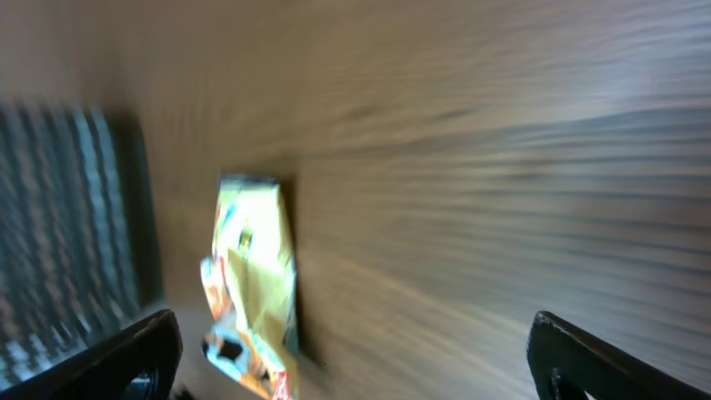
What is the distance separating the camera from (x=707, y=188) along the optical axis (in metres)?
0.143

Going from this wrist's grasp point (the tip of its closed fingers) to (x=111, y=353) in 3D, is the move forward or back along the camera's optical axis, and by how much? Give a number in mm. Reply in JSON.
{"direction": "back", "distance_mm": 25}

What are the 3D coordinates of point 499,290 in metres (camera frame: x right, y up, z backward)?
(0.086, -0.054, -0.210)

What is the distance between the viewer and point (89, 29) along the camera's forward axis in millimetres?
667

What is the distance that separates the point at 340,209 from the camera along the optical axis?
0.290 meters

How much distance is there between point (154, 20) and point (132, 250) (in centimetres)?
33.5

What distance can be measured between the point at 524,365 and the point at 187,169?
17.27 inches

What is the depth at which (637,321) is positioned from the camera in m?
0.167

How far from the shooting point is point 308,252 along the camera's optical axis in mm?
329

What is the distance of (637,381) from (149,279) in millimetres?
649

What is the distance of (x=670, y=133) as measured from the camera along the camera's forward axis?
14.8 cm

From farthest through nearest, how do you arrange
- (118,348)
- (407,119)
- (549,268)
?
(407,119)
(549,268)
(118,348)

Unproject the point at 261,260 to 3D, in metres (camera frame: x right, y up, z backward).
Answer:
(-0.081, -0.055, -0.322)

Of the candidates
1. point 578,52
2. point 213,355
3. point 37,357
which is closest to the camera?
point 578,52

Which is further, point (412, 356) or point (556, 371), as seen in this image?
point (412, 356)

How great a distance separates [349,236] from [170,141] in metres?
0.344

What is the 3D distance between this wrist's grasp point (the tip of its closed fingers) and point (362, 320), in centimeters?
21.0

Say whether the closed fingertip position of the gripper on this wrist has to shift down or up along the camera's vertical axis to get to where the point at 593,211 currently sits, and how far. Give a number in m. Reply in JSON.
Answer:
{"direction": "up", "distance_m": 0.029}

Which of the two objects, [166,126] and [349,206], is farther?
[166,126]

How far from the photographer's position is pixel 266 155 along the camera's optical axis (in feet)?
1.137

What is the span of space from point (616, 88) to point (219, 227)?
12.39 inches

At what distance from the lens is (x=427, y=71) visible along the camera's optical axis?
0.714 ft

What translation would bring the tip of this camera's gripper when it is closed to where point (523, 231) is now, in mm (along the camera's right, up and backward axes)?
(93, 17, -100)

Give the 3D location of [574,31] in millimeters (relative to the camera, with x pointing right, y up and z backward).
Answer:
(102, 77, -164)

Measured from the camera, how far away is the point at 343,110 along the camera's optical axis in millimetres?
269

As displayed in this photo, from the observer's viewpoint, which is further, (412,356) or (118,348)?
(412,356)

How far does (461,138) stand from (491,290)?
3.62 inches
